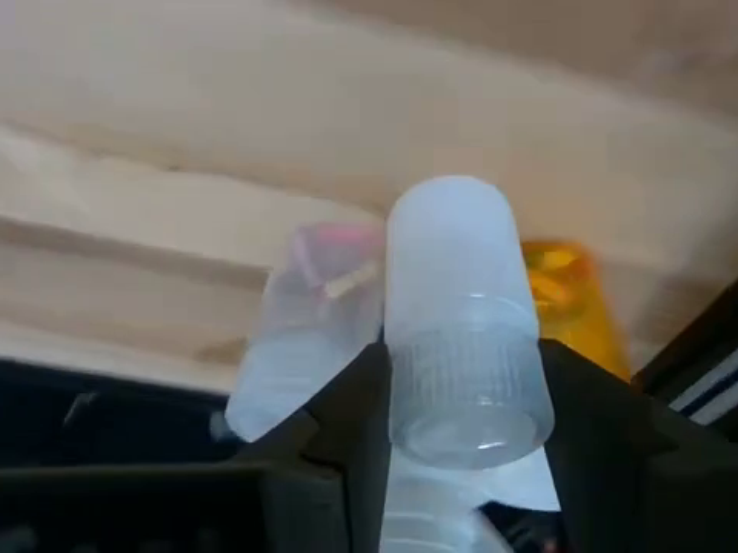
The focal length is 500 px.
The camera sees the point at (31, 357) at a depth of 23.4 centimetres.
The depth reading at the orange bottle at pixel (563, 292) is 14.3 centimetres.
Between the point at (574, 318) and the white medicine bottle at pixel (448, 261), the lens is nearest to the white medicine bottle at pixel (448, 261).
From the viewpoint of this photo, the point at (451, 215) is 11.9 centimetres away.
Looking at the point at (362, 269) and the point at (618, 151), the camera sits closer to the point at (618, 151).
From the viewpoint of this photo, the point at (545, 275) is 14.6 centimetres away.
